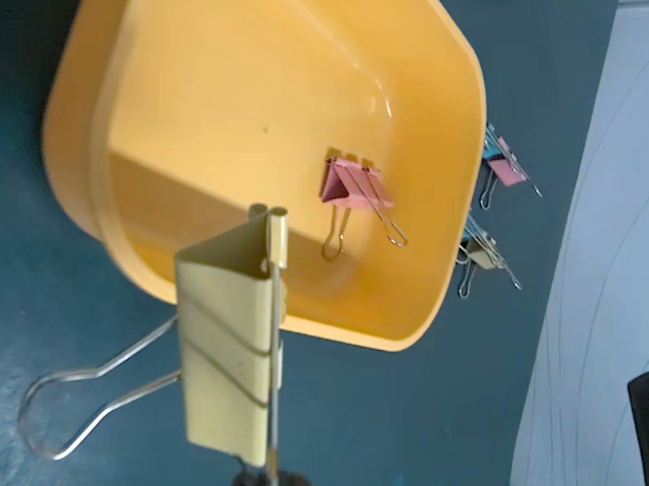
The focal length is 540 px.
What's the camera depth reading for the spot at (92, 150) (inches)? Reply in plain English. 5.6 inches or so.
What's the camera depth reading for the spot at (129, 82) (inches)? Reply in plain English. 8.2 inches or so.
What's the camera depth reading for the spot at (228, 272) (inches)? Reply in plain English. 4.0 inches or so.
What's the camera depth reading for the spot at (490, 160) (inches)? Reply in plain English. 19.1 inches or so.
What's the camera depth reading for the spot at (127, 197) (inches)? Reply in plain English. 8.6 inches or so.
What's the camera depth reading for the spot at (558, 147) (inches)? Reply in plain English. 24.9 inches or so.
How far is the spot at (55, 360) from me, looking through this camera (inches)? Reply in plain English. Somewhere near 8.3 inches.
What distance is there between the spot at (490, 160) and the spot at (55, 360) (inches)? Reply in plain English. Close to 15.3 inches.
